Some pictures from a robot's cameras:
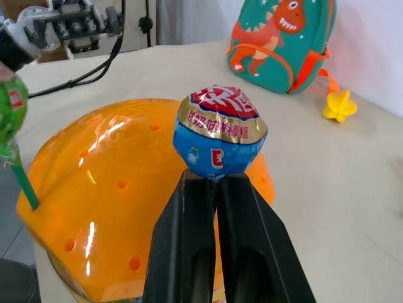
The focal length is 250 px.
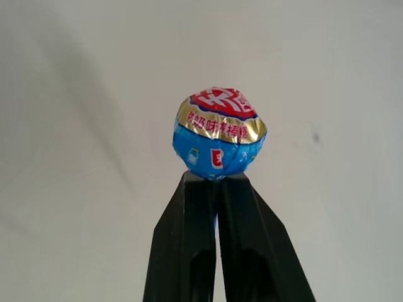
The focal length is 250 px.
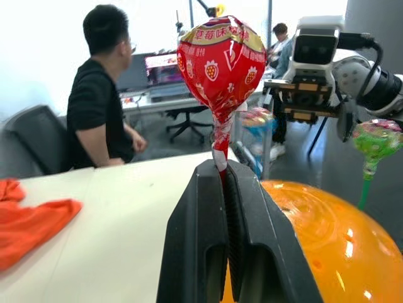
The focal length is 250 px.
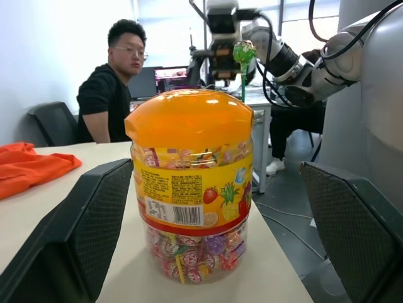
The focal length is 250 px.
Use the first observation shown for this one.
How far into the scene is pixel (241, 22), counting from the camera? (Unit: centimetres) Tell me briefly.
Maybe 64.7 cm.
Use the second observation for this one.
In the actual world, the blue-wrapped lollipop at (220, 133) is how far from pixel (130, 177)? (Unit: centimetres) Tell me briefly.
About 11.3 cm, straight-line.
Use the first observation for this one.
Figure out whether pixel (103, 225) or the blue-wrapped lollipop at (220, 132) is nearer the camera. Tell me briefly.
The blue-wrapped lollipop at (220, 132), it seems.
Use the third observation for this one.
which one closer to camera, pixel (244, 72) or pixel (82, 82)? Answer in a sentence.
Pixel (244, 72) is the nearer one.
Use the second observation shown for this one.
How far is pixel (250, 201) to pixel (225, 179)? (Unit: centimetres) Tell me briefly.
Close to 1.1 cm.
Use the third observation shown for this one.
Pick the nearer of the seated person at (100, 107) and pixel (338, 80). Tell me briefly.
Looks like pixel (338, 80).
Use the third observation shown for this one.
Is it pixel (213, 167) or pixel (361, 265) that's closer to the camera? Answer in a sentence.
Pixel (213, 167) sits closer.
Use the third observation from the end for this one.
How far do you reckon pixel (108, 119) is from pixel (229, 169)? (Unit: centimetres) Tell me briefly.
Roughly 12.4 cm.
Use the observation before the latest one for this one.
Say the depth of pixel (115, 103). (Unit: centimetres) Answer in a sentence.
That's 101.7 cm.
